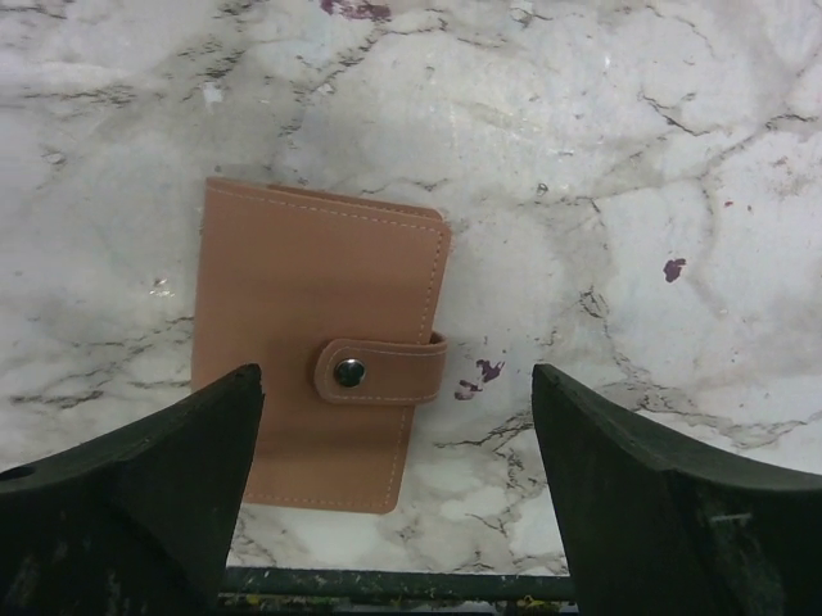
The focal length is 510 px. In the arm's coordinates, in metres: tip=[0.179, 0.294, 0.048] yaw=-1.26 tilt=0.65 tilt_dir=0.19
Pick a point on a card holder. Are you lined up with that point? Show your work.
Card holder: at (316, 340)
Spot straight below the gripper: (393, 362)
Error right in the image ≈ -0.024 m
Error up in the image ≈ 0.008 m
Image right, in the arm's axes = (cos(yaw), sin(yaw)) = (cos(-1.26), sin(-1.26)) = (0.306, -0.952)
Image up, in the arm's axes = (-sin(yaw), cos(yaw)) = (0.952, 0.306)
Move = error right × image right + error up × image up = -0.024 × (0.306, -0.952) + 0.008 × (0.952, 0.306) = (0.000, 0.025) m
New position = tip + move = (0.179, 0.294) + (0.000, 0.025) = (0.179, 0.319) m
Length of the move = √(0.000² + 0.025²) = 0.025 m
Lined up (within 0.02 m)? 0.025 ≥ 0.02, so no
